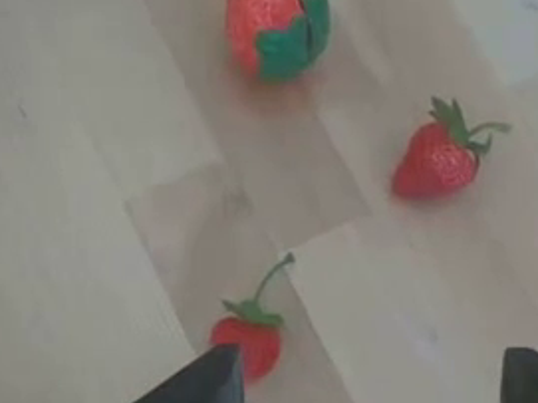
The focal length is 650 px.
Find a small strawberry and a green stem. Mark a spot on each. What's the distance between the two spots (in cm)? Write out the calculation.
Small strawberry: pixel (437, 169), depth: about 26.8 cm
Green stem: pixel (286, 259), depth: about 26.6 cm
Offset across the image: about 7.2 cm
Depth offset = 26.8 - 26.6 = 0.2 cm
Total distance = sqrt(offset across the image^2 + depth offset^2) = sqrt(7.2^2 + 0.2^2) = 7.2 cm
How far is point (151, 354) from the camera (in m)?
0.246
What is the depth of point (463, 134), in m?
0.271
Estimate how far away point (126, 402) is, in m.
0.240
